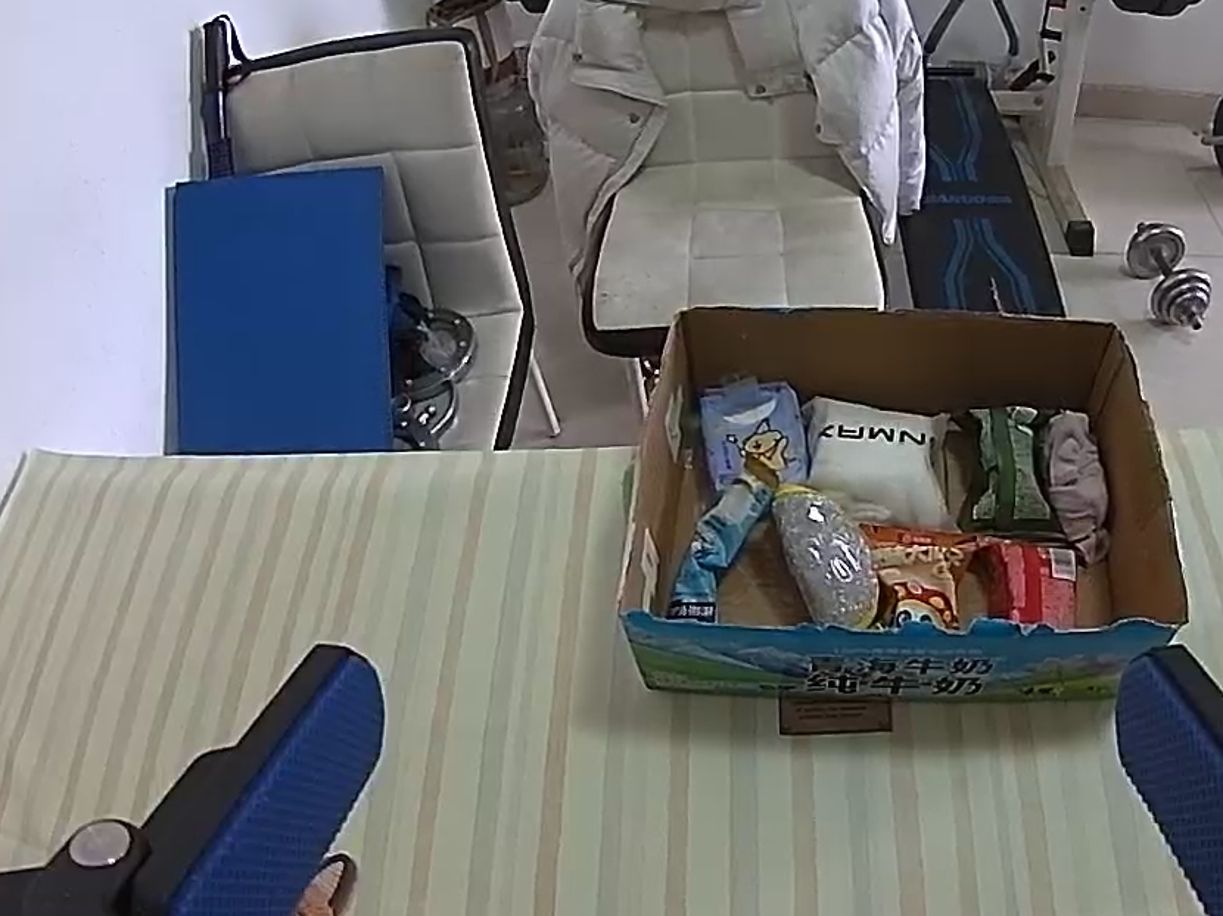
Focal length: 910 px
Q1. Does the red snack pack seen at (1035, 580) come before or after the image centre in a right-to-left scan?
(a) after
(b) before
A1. b

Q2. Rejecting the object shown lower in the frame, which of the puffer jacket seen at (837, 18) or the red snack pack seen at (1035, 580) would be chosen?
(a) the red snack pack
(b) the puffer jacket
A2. b

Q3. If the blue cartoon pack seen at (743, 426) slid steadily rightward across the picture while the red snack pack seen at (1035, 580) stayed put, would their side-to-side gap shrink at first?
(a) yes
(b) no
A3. a

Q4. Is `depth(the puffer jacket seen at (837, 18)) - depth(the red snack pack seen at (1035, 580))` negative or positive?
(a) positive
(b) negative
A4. a

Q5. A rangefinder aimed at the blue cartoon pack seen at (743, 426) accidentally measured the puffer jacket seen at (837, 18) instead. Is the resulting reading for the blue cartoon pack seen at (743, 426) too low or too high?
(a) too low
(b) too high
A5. b

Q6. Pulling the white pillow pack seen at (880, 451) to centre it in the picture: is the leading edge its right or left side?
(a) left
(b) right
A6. a

